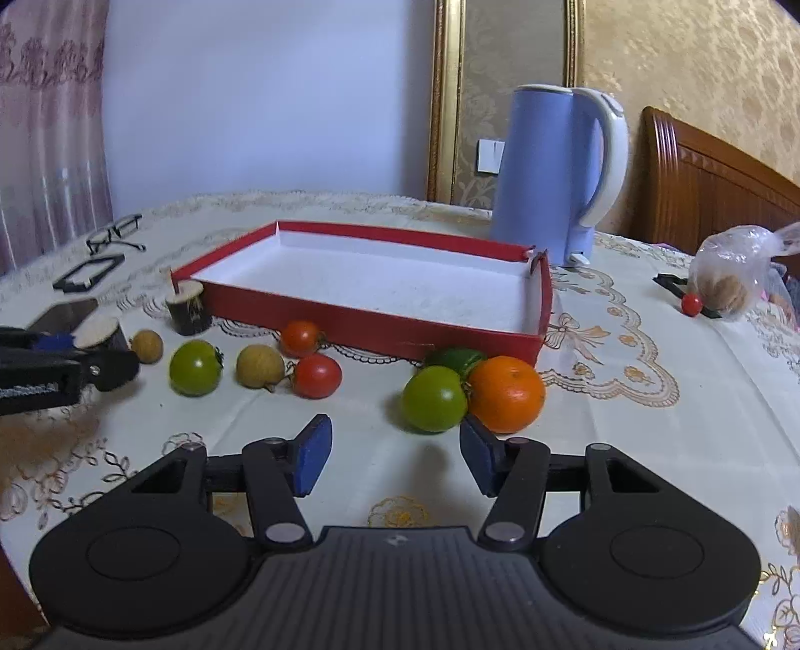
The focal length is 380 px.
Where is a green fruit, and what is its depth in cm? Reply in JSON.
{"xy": [434, 400], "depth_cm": 18.2}
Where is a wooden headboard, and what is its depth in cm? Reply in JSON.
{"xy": [679, 195], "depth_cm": 78.5}
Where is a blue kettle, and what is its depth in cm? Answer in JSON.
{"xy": [556, 188], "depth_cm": 39.3}
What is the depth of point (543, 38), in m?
0.695
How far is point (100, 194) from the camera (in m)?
1.031
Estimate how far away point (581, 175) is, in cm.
37.8
